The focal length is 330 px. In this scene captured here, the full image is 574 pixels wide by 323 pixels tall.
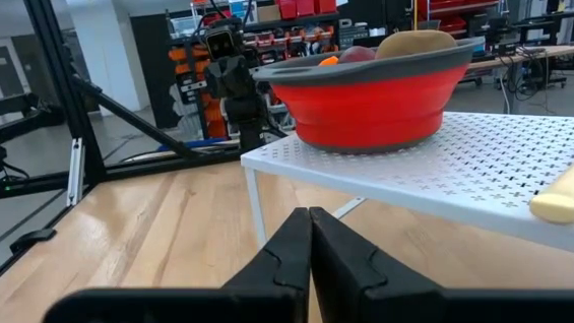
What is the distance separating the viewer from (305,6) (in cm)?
238.2

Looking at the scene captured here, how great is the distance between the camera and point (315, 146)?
0.31 metres

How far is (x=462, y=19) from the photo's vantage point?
196.13 inches

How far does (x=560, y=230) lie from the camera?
16.1cm

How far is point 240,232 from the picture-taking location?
46.3cm

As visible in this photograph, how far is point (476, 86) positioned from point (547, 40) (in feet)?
3.19

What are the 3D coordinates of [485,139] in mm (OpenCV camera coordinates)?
(171, -19, 290)

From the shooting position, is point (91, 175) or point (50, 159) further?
point (50, 159)

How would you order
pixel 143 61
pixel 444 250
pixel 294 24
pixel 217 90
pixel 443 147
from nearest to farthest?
pixel 443 147
pixel 444 250
pixel 217 90
pixel 294 24
pixel 143 61

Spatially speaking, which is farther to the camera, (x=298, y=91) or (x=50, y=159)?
(x=50, y=159)

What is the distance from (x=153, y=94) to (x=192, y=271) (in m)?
5.01

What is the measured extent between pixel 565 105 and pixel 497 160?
432.1 centimetres

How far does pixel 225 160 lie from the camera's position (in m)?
0.76

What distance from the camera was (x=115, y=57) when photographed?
4.75 m

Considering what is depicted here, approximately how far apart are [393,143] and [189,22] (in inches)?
121.90

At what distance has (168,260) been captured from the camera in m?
0.42

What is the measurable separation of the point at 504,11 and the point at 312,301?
6095mm

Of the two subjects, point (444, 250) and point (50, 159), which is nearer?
point (444, 250)

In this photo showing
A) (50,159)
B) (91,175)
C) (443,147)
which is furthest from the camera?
(50,159)

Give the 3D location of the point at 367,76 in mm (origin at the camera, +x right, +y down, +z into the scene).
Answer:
(55, -58, 229)

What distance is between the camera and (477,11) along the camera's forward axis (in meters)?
4.94

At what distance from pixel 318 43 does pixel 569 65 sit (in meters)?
2.46

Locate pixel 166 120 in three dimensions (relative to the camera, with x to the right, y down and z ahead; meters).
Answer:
(-1.870, -0.635, 5.013)
